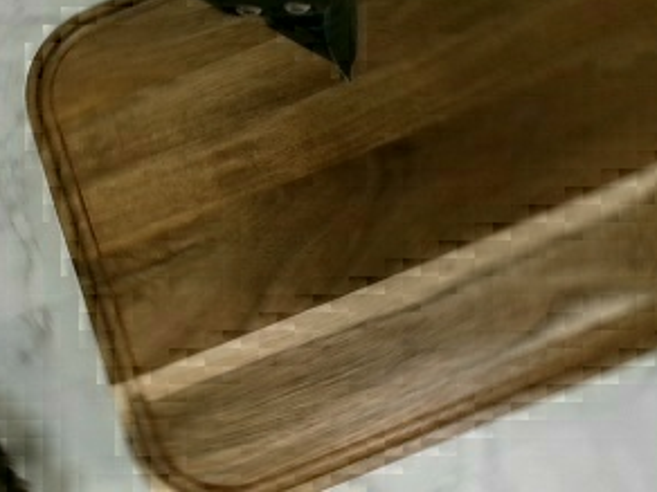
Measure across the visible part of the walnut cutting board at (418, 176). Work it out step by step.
Actual size ≈ 25.0 cm
Opposite edges: (362, 6), (497, 411)
Size in the image = √((497 − 362)² + (411 − 6)²) = 427 px
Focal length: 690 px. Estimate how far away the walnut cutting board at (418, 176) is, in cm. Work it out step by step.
Depth = focal length × actual size ÷ size in the image = 690 × 25.0 ÷ 427 = 40.4 cm
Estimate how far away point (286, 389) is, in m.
0.373
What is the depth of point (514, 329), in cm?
38.1
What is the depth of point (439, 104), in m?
0.410
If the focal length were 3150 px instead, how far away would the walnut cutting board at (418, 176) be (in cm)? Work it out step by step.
Depth = focal length × actual size ÷ size in the image = 3150 × 25.0 ÷ 427 = 184.4 cm
